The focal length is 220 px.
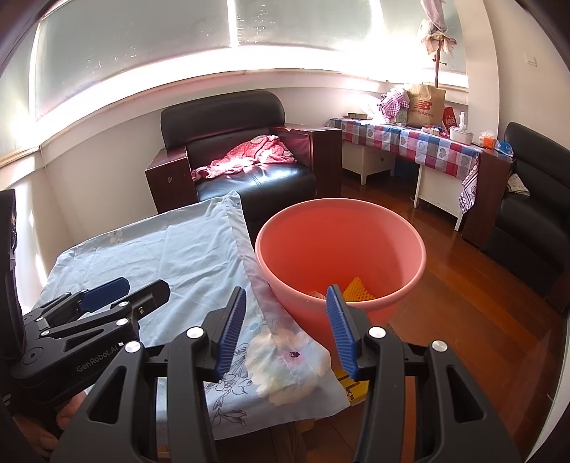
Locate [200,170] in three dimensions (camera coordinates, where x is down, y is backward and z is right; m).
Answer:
(-0.321, -1.012, -0.430)

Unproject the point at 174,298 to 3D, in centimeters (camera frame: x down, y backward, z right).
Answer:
(8.6, -26.2, -15.0)

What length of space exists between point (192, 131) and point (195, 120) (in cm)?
6.9

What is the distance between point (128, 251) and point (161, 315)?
8.47 inches

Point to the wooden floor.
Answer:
(474, 303)

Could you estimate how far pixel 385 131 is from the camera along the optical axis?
4.231ft

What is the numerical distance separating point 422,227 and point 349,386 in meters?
1.144

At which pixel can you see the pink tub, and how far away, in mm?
(342,249), 387 mm

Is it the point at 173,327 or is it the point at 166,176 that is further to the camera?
the point at 166,176

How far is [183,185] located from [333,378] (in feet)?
2.695

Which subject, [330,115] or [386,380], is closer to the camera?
[386,380]

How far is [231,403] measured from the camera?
0.136 metres

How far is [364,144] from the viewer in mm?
1505

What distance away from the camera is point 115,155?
3.494 feet

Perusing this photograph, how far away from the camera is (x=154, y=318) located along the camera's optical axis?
0.763ft

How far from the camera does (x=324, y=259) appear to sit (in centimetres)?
39.3

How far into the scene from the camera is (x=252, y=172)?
1040 millimetres

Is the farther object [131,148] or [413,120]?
[413,120]

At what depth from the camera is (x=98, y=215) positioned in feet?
3.874
